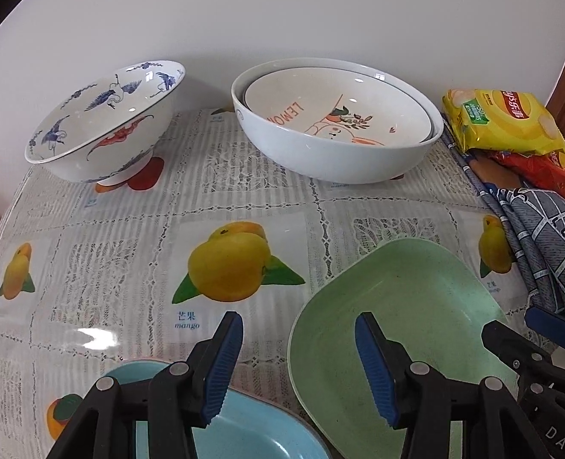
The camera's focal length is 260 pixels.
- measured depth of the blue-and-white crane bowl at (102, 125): 25 centimeters
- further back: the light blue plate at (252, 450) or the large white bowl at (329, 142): the large white bowl
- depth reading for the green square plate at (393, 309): 16 centimeters
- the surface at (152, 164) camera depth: 25 centimeters
